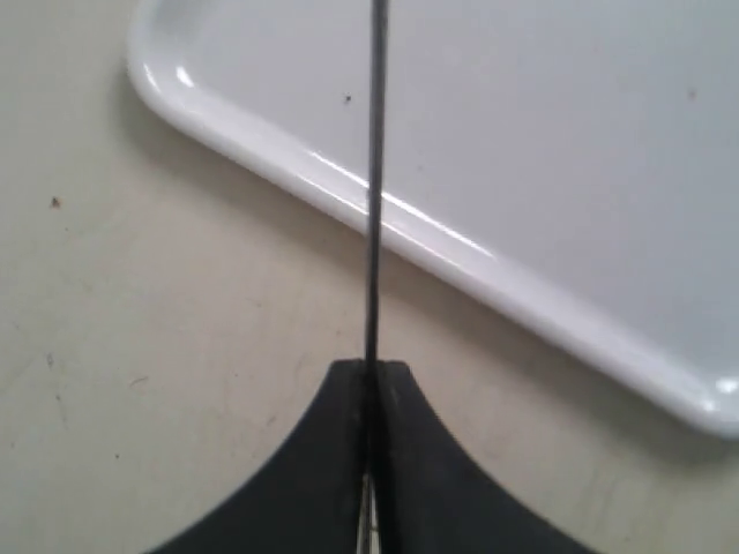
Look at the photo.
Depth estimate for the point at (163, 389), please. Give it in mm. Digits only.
189
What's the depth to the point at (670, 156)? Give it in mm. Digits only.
206
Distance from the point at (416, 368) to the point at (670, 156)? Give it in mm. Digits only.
119
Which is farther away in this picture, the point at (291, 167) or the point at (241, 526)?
point at (291, 167)
